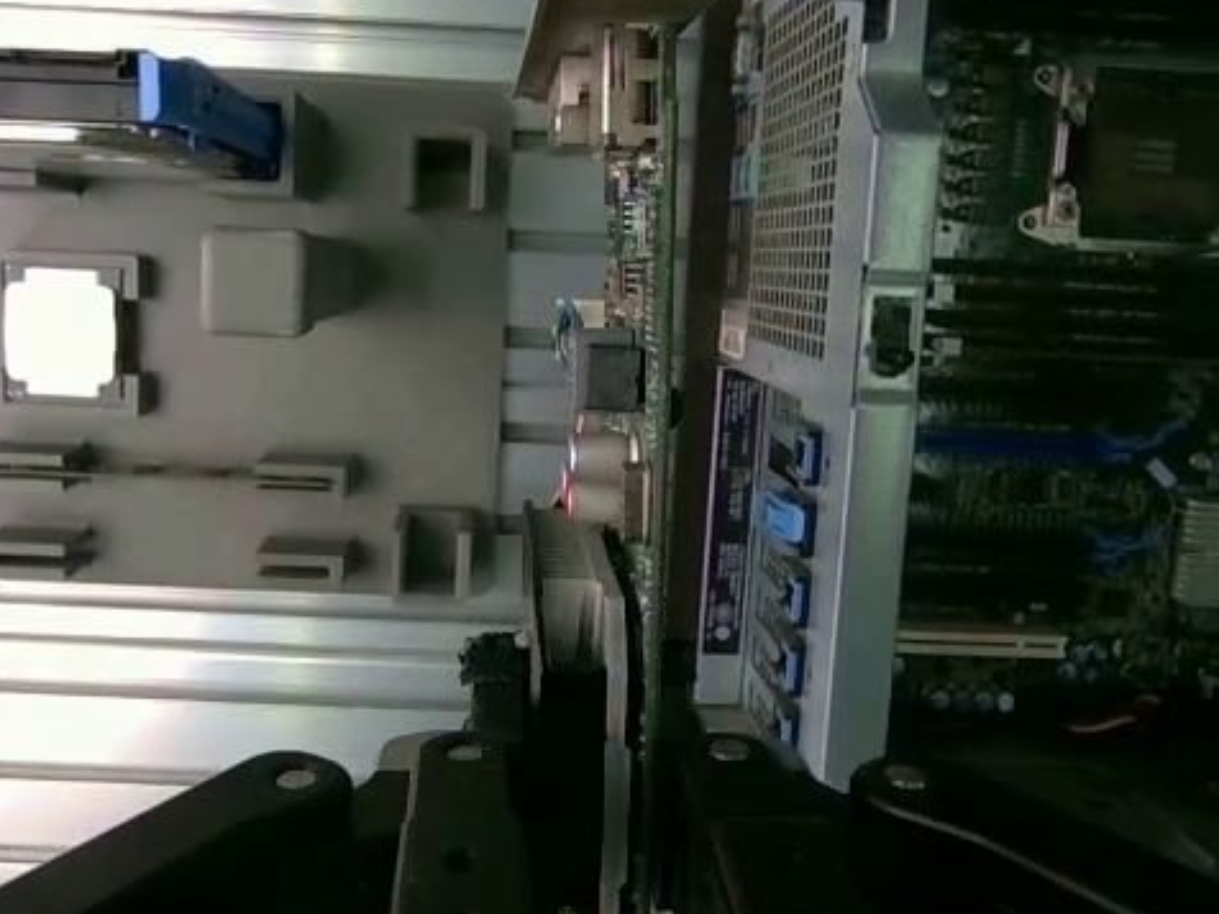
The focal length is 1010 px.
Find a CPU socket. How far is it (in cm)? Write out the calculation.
Location: (1156, 139)
Edges: (1141, 251), (1156, 60)
Size in the image = sqrt((1156 - 1141)^2 + (251 - 60)^2) = 192 px
Physical size ≈ 7.4 cm
Depth = focal length * physical size / size in the image = 1010 * 7.4 / 192 = 38.9 cm
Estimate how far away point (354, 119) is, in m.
0.40
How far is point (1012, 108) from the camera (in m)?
0.39
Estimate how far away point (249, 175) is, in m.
0.37
